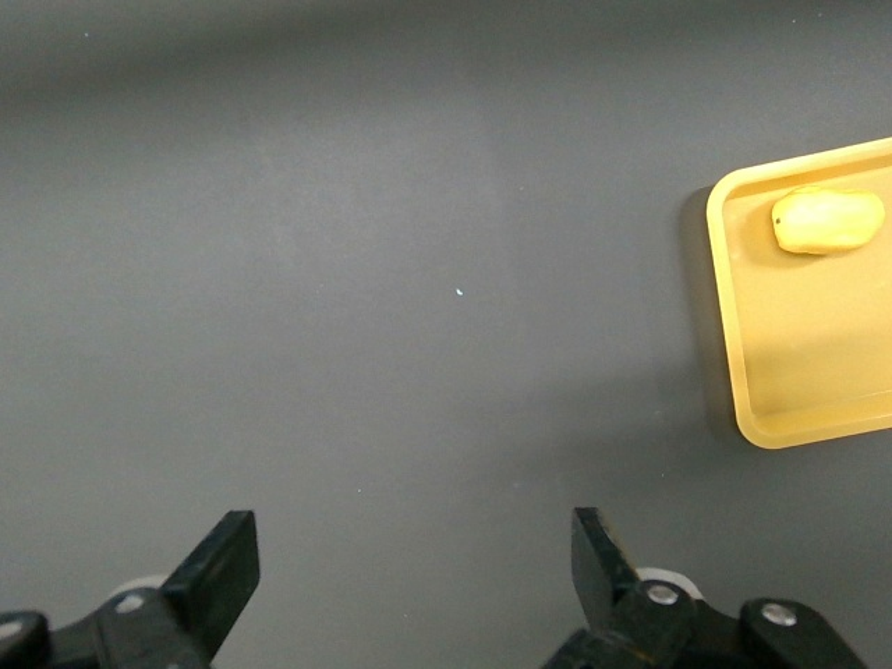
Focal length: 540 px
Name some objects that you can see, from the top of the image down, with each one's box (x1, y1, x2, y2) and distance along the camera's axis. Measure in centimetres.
1. yellow plastic tray: [707, 138, 892, 449]; 52.3 cm
2. yellow toy food: [772, 185, 885, 255]; 48.1 cm

